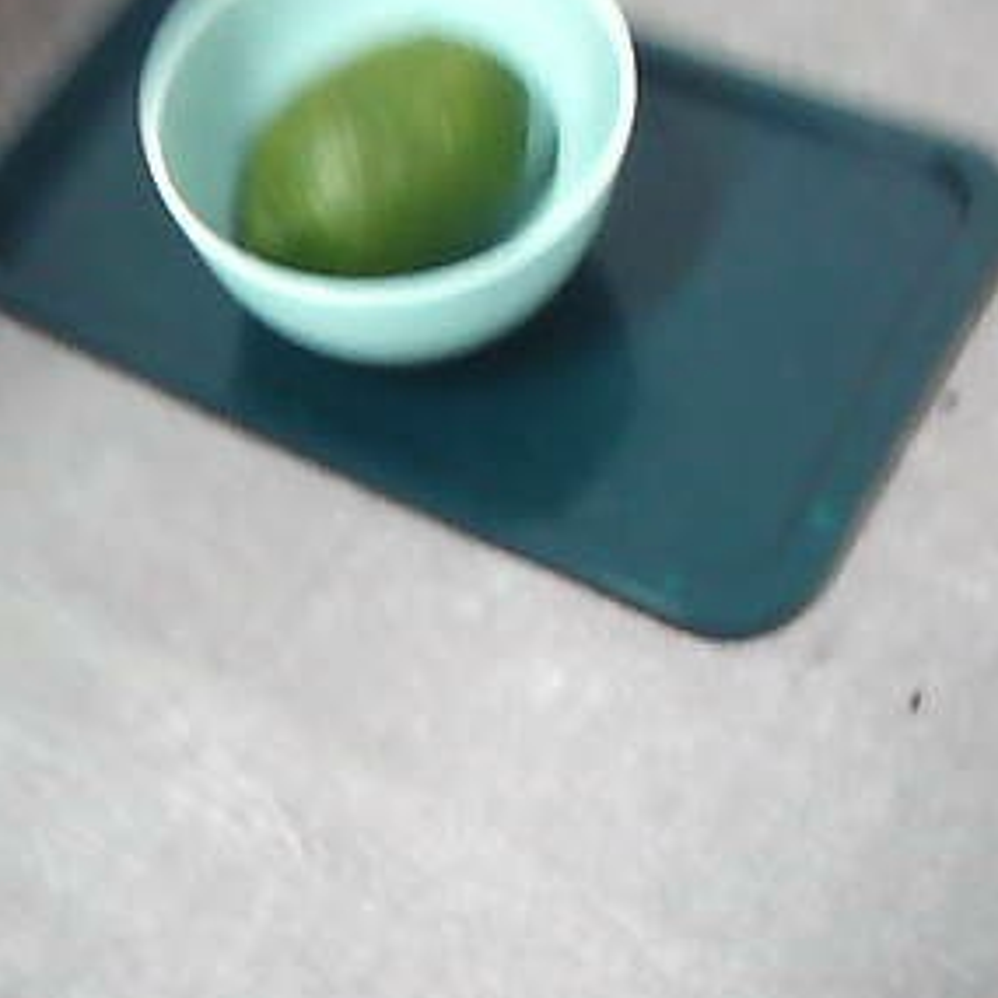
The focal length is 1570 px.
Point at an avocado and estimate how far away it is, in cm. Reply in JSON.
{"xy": [386, 159], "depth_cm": 38.2}
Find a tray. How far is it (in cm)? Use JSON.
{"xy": [807, 334], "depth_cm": 41.3}
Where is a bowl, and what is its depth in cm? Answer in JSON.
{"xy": [204, 54], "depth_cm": 39.5}
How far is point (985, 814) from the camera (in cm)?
36.0
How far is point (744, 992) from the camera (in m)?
0.35
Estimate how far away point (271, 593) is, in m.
0.40
